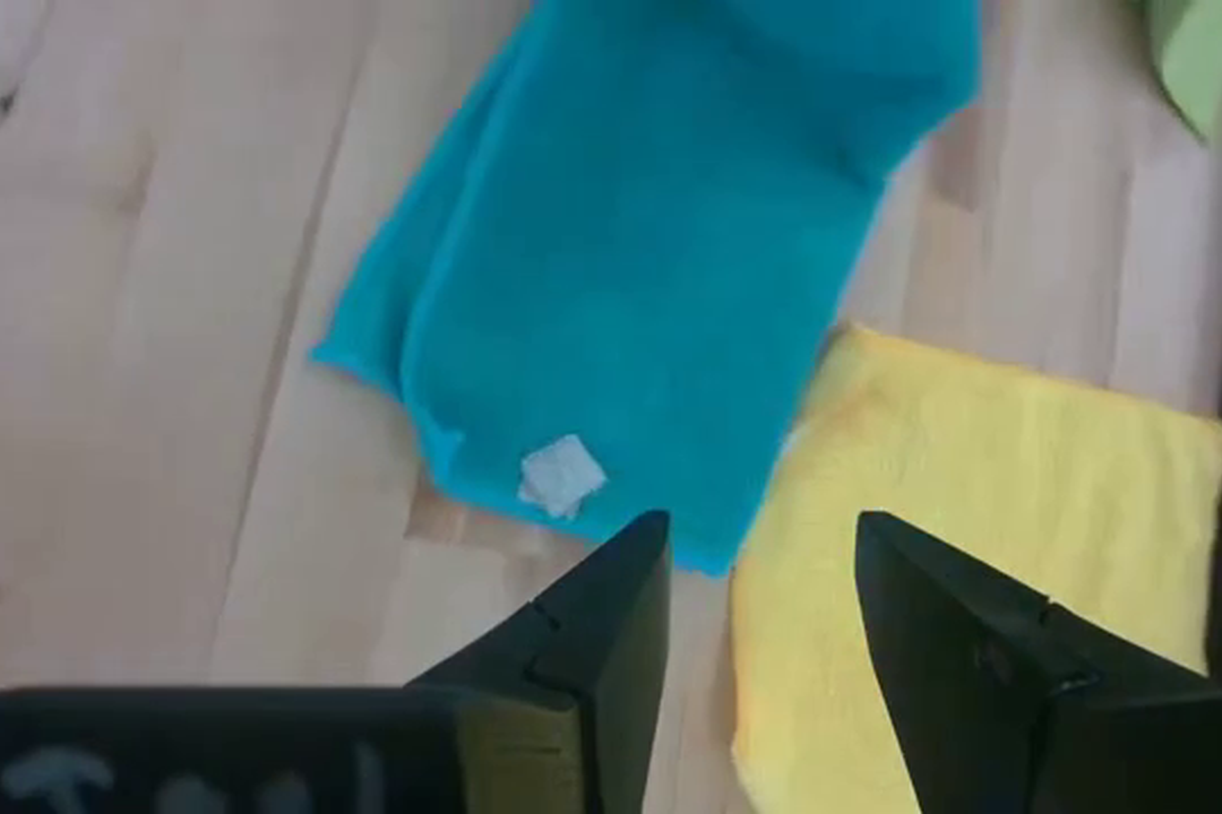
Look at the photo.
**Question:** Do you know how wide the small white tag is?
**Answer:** 2.4 cm, roughly.

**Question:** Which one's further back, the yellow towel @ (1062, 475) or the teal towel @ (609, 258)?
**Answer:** The yellow towel, I'd say.

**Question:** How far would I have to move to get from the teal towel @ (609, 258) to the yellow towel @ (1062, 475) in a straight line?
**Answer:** Best guess: 23.9 cm.

